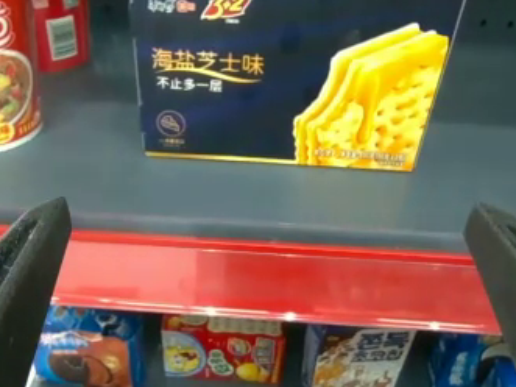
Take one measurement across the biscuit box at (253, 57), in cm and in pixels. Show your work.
True span ≈ 15.0 cm
Edges: (134, 51), (442, 68)
Apparent span = sqrt((442 - 134)^2 + (68 - 51)^2) = 308 px
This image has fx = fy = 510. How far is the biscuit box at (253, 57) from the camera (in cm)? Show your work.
Distance from the camera = focal length * true span / apparent span = 510 * 15.0 / 308 = 24.8 cm
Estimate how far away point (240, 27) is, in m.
0.241
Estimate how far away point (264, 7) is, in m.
0.234
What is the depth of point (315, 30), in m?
0.237
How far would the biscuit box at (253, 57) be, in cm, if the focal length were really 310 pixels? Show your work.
Distance from the camera = focal length * true span / apparent span = 310 * 15.0 / 308 = 15.1 cm
